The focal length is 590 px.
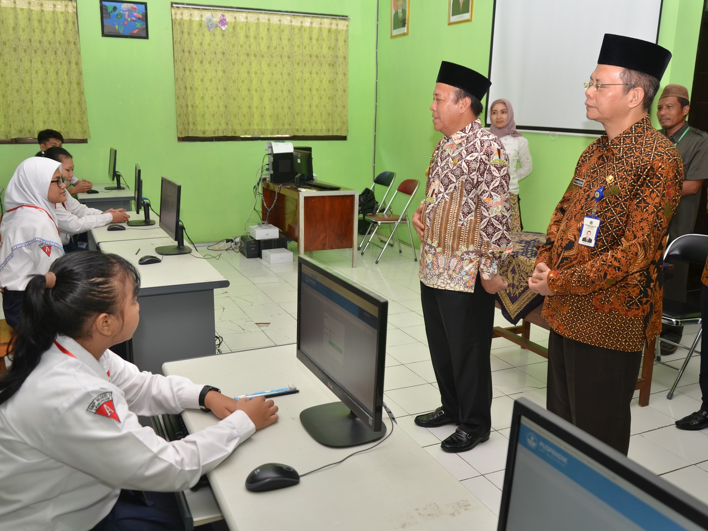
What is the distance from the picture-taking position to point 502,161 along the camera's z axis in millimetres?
2469

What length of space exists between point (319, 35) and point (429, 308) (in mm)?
5494

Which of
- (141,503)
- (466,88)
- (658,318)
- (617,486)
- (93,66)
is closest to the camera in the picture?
(617,486)

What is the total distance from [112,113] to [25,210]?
3902mm

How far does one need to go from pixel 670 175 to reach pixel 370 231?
5.73m

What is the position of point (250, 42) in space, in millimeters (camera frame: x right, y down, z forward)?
(-1224, -2635, 6974)

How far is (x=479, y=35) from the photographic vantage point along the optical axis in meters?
5.76

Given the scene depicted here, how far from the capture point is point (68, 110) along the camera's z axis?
21.0 ft

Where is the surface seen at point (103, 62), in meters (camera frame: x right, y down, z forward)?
(-2.77, -2.25, 6.50)

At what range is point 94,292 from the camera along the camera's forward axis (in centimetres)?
139

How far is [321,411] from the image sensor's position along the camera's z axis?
170 centimetres

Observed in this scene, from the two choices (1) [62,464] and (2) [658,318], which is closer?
(1) [62,464]

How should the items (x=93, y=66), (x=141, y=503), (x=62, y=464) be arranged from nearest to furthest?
(x=62, y=464) < (x=141, y=503) < (x=93, y=66)

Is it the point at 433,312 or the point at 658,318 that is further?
the point at 433,312

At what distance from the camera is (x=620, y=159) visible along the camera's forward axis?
189 cm

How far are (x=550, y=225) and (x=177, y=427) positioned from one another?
1515 millimetres

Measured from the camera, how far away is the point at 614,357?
200 cm

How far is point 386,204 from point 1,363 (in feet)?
17.5

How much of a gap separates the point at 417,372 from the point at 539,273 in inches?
69.1

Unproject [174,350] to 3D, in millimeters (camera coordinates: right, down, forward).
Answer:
(-972, 462, 3192)

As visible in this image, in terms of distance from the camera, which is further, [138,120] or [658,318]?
[138,120]

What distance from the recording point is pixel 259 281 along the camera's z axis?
5651mm

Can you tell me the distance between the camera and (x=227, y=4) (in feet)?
22.3
